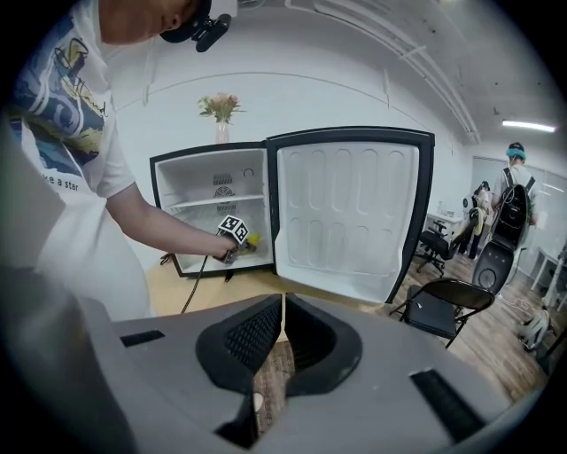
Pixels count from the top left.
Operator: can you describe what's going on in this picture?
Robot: someone in a white graphic t-shirt is reaching toward an open mini fridge, with a black and white patterned cube by their hand. a gripper's dark jaws are in the foreground. other people and some black chairs are off to the right in a white-walled room.
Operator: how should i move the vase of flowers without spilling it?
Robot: keep it upright and grip it gently
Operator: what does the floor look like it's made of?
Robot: it looks like wood or wood-effect planks.
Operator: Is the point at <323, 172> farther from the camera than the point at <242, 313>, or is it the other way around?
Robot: point at <323, 172>
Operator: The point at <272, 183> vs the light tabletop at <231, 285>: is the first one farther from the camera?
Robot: Nope.
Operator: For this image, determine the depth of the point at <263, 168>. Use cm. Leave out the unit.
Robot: 41.4
